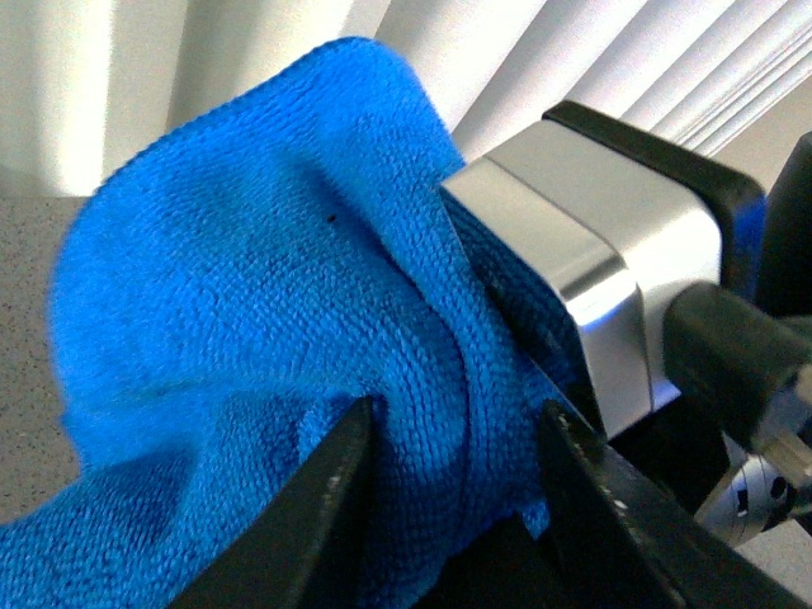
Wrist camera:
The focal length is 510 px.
The approach depth from the fingertips to the blue towel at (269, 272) is about 2.1 cm.
Relative to the end effector, the blue towel falls on the left.
From the wrist cam's viewpoint, getting the tool on the blue towel means going up.
